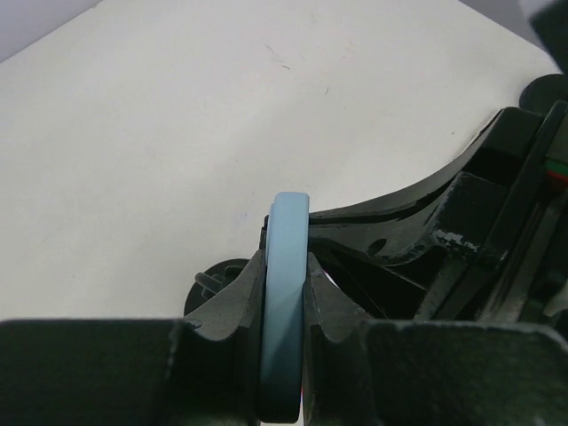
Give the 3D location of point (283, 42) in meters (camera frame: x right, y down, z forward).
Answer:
(-0.004, -0.237, 0.464)

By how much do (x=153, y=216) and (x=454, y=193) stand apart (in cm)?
35.8

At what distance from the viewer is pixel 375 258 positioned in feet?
0.394

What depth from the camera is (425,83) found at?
17.54 inches

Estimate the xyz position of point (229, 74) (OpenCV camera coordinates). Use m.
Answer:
(-0.073, -0.185, 0.446)

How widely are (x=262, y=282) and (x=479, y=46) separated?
515mm

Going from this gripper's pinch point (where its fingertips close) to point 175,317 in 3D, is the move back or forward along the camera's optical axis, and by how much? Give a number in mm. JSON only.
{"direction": "forward", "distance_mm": 202}

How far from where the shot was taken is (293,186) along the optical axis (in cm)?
39.8

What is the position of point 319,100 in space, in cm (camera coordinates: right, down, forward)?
(4.2, -14.8, 43.6)

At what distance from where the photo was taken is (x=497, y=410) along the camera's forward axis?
0.096ft

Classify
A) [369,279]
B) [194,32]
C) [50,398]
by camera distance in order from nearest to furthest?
[50,398], [369,279], [194,32]

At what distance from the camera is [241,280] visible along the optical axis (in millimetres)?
106

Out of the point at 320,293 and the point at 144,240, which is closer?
the point at 320,293

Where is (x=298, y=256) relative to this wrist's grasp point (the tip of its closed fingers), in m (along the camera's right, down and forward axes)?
(0.006, -0.005, -0.039)

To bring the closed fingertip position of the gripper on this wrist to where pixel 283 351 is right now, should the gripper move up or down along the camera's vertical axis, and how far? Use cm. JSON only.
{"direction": "down", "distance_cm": 2.0}

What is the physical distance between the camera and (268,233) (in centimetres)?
11.8

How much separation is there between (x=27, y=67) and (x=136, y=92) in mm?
152

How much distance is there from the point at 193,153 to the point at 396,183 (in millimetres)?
239

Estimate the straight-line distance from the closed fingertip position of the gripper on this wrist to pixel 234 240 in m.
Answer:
0.235

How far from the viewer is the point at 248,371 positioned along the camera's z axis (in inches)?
2.70

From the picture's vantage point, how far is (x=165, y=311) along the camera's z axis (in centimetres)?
35.3

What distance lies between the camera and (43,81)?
1.445 feet

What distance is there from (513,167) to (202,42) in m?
0.474

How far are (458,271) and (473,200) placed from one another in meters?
0.018

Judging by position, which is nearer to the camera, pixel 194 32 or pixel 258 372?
pixel 258 372

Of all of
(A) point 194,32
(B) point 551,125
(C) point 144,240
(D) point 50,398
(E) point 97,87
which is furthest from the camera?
(A) point 194,32

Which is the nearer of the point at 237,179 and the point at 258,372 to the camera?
the point at 258,372
